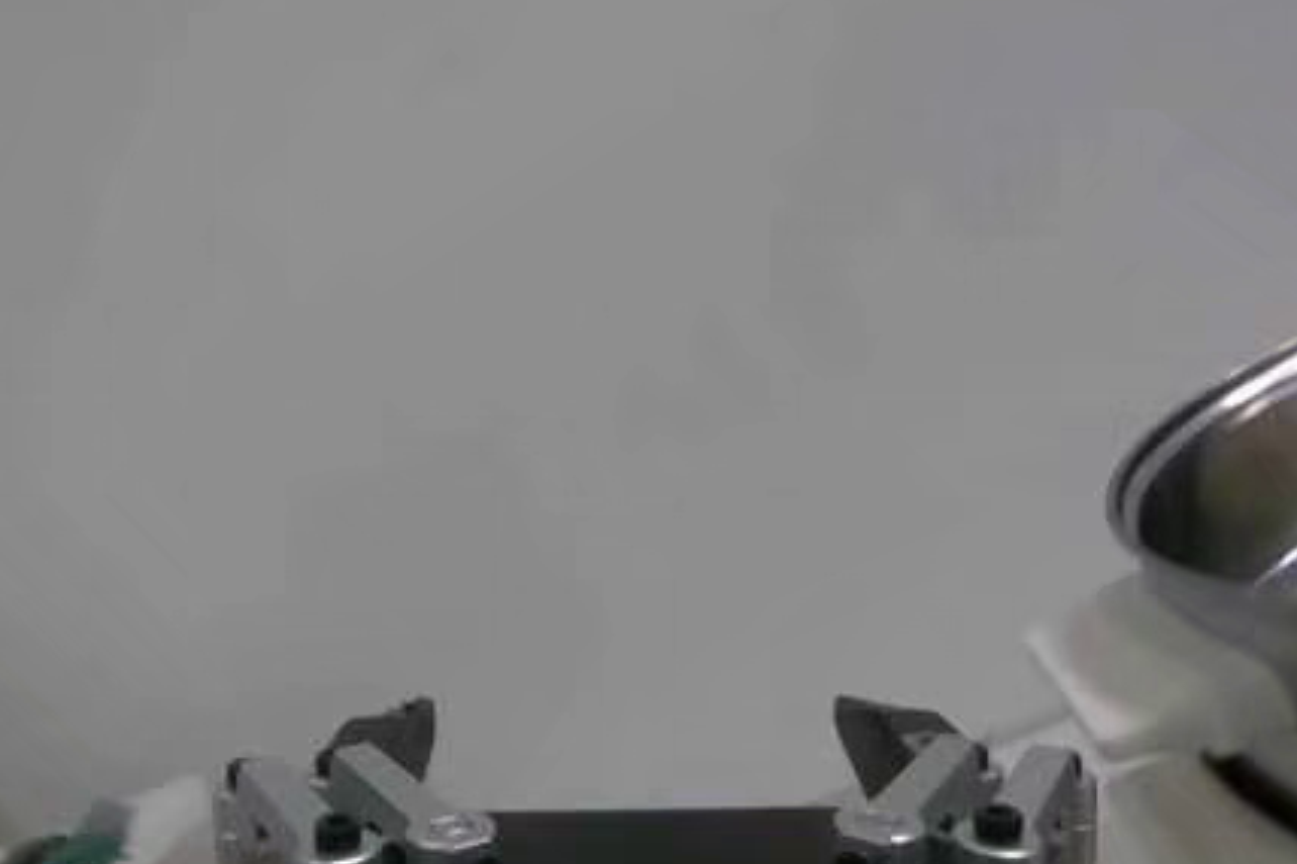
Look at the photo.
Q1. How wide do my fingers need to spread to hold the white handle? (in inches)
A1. 1.6 in

